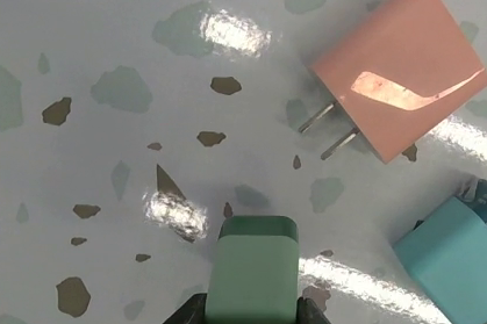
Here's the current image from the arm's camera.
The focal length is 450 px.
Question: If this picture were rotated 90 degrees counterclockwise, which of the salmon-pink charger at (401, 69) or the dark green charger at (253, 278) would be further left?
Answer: the salmon-pink charger

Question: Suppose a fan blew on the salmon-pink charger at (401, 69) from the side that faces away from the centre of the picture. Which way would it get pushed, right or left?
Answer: left

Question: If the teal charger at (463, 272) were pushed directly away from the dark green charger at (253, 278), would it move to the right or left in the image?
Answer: right

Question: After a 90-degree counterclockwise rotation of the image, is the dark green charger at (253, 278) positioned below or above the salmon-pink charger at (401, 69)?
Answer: below

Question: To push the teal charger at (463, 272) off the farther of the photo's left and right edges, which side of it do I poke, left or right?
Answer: right

